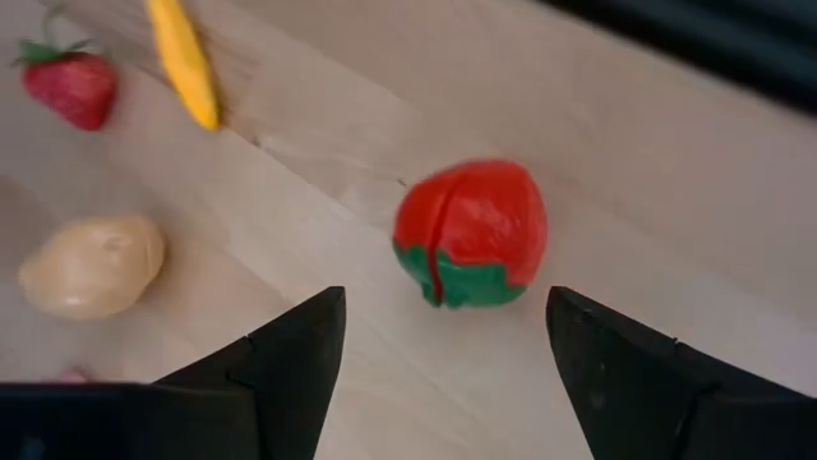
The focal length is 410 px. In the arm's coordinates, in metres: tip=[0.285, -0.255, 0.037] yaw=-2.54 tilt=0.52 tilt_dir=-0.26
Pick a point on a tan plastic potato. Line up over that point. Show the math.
Tan plastic potato: pixel (92, 268)
Going straight down, the gripper lands at: (450, 306)
Error right in the image ≈ -0.149 m
Error up in the image ≈ 0.009 m
Image right, in the arm's axes = (cos(yaw), sin(yaw)) = (cos(-2.54), sin(-2.54)) = (-0.824, -0.566)
Image up, in the arm's axes = (-sin(yaw), cos(yaw)) = (0.566, -0.824)
Move = error right * image right + error up * image up = -0.149 * (-0.824, -0.566) + 0.009 * (0.566, -0.824) = (0.128, 0.077) m
Target = tip + move = (0.285, -0.255) + (0.128, 0.077) = (0.413, -0.178) m
Length of the move = sqrt(0.128^2 + 0.077^2) = 0.149 m
Lined up before moving (within 0.02 m)? 0.149 >= 0.02, so no
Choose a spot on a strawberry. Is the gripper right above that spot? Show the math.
Strawberry: pixel (69, 76)
Going straight down, the gripper lands at: (450, 306)
Error right in the image ≈ -0.173 m
Error up in the image ≈ 0.092 m
Image right, in the arm's axes = (cos(yaw), sin(yaw)) = (cos(-2.54), sin(-2.54)) = (-0.824, -0.566)
Image up, in the arm's axes = (-sin(yaw), cos(yaw)) = (0.566, -0.824)
Move = error right * image right + error up * image up = -0.173 * (-0.824, -0.566) + 0.092 * (0.566, -0.824) = (0.195, 0.022) m
Target = tip + move = (0.285, -0.255) + (0.195, 0.022) = (0.480, -0.233) m
Length of the move = sqrt(0.195^2 + 0.022^2) = 0.196 m
Lined up (within 0.02 m)? 0.196 >= 0.02, so no
